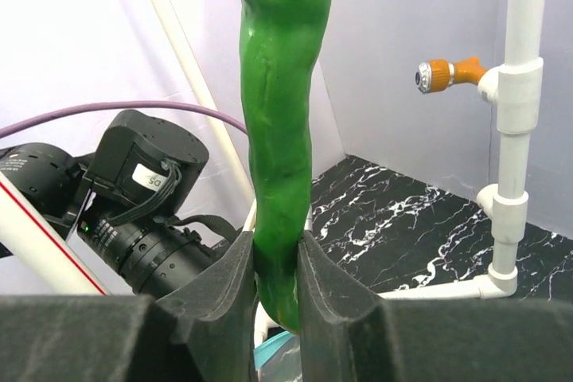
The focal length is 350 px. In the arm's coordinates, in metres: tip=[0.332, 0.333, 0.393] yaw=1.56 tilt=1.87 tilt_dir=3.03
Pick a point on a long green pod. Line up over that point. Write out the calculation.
Long green pod: pixel (282, 23)
Going straight down, the gripper lands: below the image
Error right in the image ≈ 0.029 m
Error up in the image ≈ -0.026 m (measured in the arm's xy plane; from this camera angle, the point appears above the landing spot)
Image right, in the arm's axes = (cos(yaw), sin(yaw)) = (cos(1.56), sin(1.56)) = (0.011, 1.000)
Image up, in the arm's axes = (-sin(yaw), cos(yaw)) = (-1.000, 0.011)
Move = error right × image right + error up × image up = 0.029 × (0.011, 1.000) + (-0.026) × (-1.000, 0.011) = (0.026, 0.029) m
New position = tip + move = (0.332, 0.333) + (0.026, 0.029) = (0.358, 0.362) m
Length of the move = √(0.026² + 0.029²) = 0.039 m
Already lined up (within 0.02 m)? 0.039 ≥ 0.02, so no
